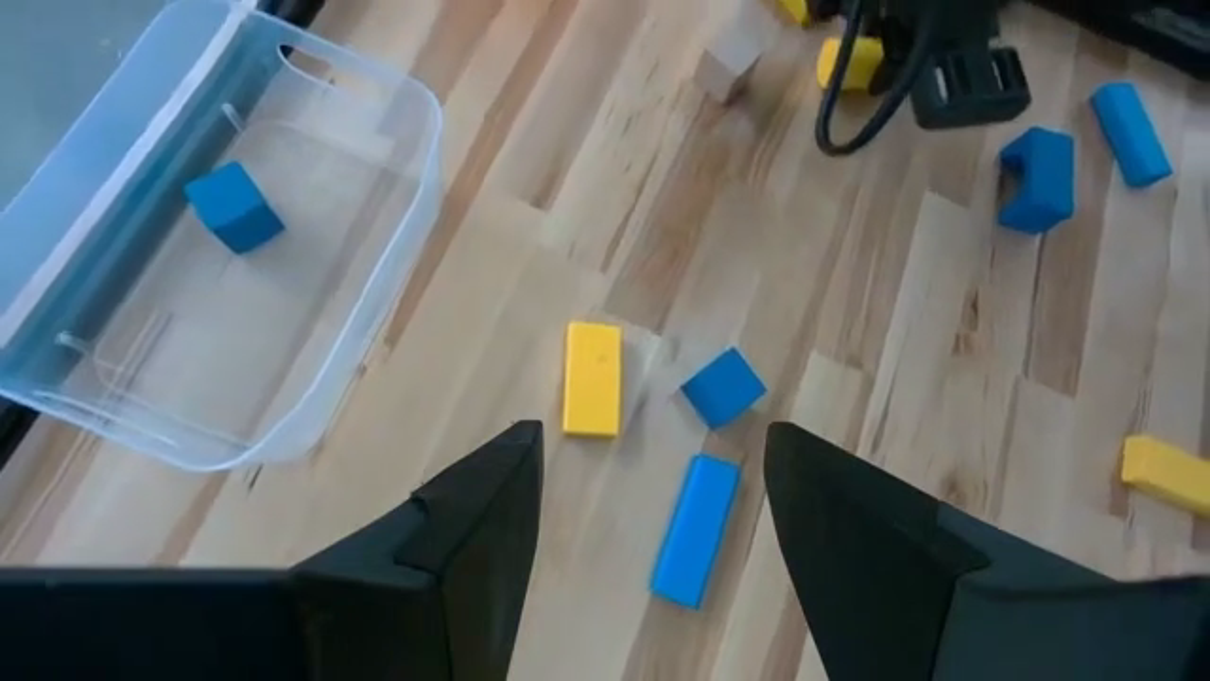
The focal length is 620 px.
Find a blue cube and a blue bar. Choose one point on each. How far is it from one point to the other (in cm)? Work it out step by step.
Blue cube: at (237, 216), depth: about 30.5 cm
Blue bar: at (711, 479), depth: about 32.6 cm
Gap across the image: about 27.7 cm
Depth gap = 32.6 - 30.5 = 2.1 cm
Straight-line distance = sqrt(gap across the image^2 + depth gap^2) = sqrt(27.7^2 + 2.1^2) = 27.8 cm
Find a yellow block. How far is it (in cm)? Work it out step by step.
Pixel: (594, 339)
Edges: (590, 433), (596, 323)
Span in pixels = sqrt((596 - 590)^2 + (433 - 323)^2) = 110 px
True span: about 6.0 cm
Depth = focal length * true span / span in pixels = 620 * 6.0 / 110 = 33.8 cm
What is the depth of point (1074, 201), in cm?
43.1
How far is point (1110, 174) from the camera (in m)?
0.442
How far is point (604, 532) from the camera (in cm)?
32.5
